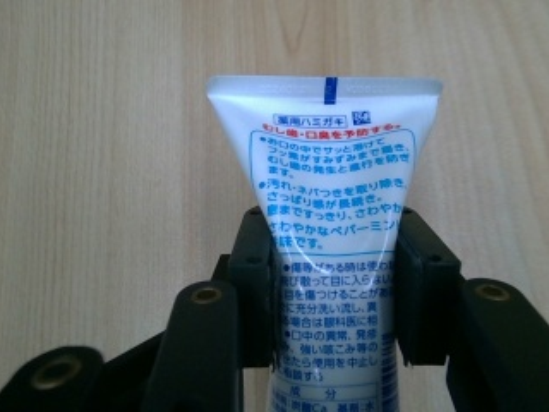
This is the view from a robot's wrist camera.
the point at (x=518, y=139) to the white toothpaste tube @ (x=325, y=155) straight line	0.10 meters.
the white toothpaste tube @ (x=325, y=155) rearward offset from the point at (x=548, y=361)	0.03 meters.
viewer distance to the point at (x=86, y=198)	0.14 meters.
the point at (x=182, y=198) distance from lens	0.14 meters.
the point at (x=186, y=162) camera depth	0.14 meters.
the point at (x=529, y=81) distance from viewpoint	0.14 meters.
